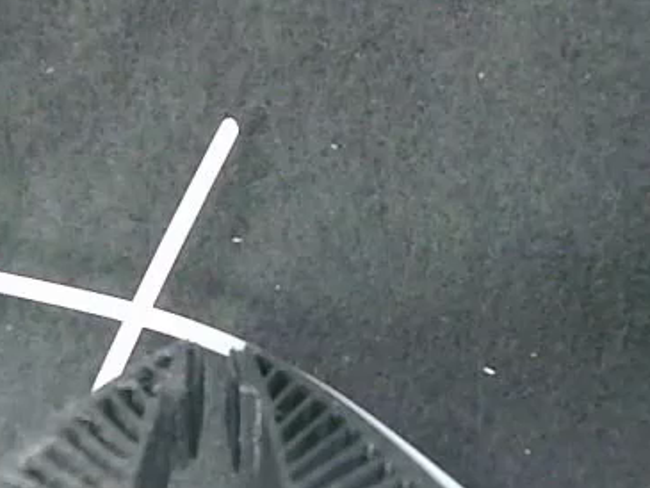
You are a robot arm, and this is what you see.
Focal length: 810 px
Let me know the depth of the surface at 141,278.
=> 0.145 m
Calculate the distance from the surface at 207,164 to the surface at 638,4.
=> 0.082 m
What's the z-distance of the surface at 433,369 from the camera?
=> 0.141 m
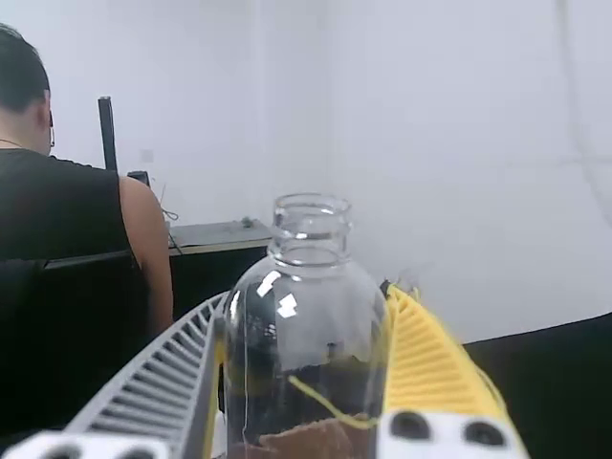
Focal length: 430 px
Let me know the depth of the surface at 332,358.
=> 0.109 m
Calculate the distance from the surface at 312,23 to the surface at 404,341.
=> 1.469 m
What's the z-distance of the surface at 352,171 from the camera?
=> 1.313 m
